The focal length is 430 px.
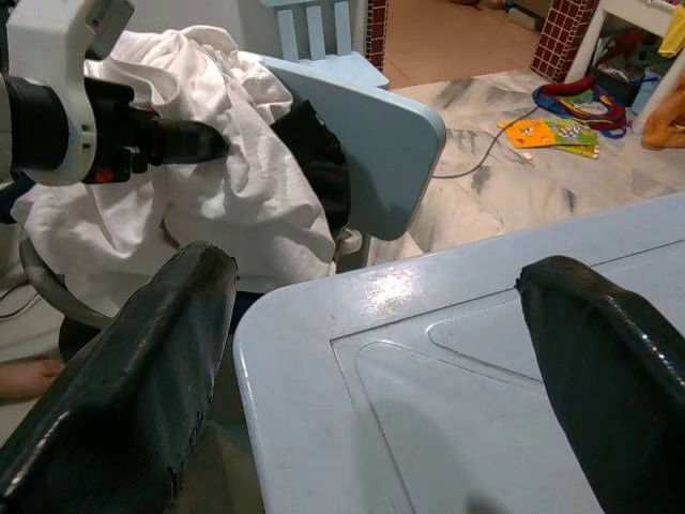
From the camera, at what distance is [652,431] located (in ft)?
0.20

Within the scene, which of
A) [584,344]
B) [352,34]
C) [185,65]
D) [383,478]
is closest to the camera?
[584,344]

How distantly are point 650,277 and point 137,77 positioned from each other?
1.203 ft

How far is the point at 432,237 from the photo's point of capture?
1.21m

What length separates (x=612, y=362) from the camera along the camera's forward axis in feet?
0.23

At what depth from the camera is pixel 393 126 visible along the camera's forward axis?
479 millimetres

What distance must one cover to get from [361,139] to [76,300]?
33.7 centimetres

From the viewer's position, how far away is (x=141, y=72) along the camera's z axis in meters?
0.34

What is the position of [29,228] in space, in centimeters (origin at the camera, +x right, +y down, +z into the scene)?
(-26.7, -2.1, 37.3)

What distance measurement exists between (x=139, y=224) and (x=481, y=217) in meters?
1.07

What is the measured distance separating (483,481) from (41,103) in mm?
271

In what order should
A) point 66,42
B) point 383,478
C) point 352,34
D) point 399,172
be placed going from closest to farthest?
point 383,478 → point 66,42 → point 399,172 → point 352,34

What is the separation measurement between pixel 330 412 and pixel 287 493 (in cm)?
2.9

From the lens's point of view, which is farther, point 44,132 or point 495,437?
point 44,132

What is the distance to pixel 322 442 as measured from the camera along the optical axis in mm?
148

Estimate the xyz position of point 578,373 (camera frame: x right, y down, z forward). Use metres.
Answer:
(0.042, 0.021, 0.077)

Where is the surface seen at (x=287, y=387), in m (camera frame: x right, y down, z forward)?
(-0.020, 0.049, 0.162)

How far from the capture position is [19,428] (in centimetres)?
5.7

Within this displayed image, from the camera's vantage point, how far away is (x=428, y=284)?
20.2 cm

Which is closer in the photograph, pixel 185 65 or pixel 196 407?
pixel 196 407

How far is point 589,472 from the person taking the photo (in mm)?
80

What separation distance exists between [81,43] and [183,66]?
0.13 m

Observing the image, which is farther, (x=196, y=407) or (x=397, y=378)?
(x=397, y=378)
